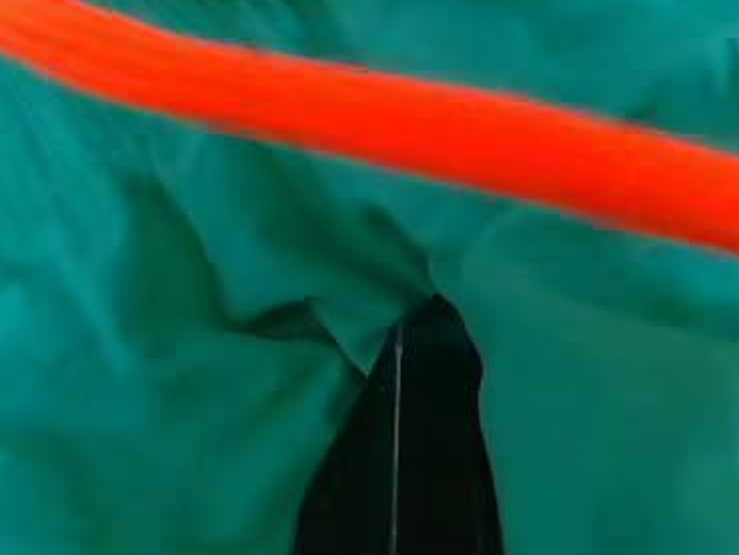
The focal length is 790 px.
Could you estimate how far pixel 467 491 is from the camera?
6.2cm

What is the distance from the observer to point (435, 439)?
0.065 meters

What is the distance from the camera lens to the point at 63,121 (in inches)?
3.42

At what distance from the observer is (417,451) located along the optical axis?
0.064 m

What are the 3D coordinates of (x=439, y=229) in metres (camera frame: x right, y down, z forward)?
(0.007, -0.005, 0.073)

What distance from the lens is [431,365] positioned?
7.0 cm

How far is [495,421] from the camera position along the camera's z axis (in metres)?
0.068

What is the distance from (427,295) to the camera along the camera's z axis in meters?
0.077

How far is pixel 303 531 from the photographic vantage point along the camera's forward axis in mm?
63

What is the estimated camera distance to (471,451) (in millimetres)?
65
